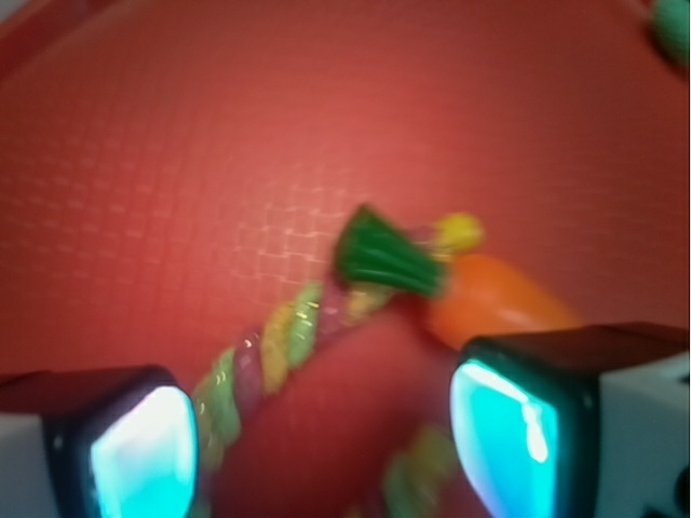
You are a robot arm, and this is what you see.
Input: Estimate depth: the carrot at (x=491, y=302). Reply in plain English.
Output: From where the picture was taken, the carrot at (x=491, y=302) is about 0.100 metres away.
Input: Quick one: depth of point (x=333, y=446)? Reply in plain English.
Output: The camera sees point (x=333, y=446) at a depth of 0.115 metres.
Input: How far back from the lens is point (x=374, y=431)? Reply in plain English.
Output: From the look of it, point (x=374, y=431) is 0.117 metres from the camera.
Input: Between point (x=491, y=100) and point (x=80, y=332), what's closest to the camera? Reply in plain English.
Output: Weighing point (x=491, y=100) against point (x=80, y=332) for camera distance, the nearer is point (x=80, y=332).
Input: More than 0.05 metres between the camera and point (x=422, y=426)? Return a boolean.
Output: True
